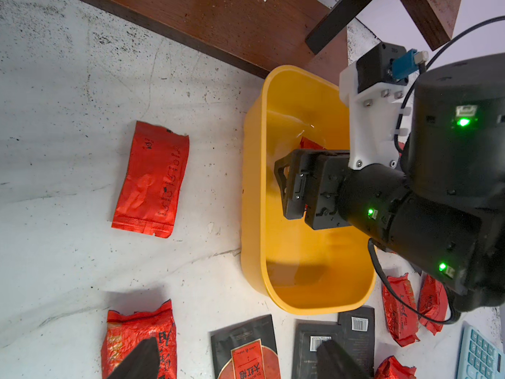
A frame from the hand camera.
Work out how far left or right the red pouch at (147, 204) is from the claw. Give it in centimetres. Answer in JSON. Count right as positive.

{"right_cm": -8.9}

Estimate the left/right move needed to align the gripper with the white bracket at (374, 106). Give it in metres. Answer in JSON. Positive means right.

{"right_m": 0.113}

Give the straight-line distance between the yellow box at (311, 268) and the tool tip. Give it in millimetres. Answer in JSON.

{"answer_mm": 247}

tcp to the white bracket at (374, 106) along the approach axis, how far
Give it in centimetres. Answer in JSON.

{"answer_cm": 16.2}

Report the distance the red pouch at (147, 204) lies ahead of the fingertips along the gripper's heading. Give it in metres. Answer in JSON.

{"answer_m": 0.149}

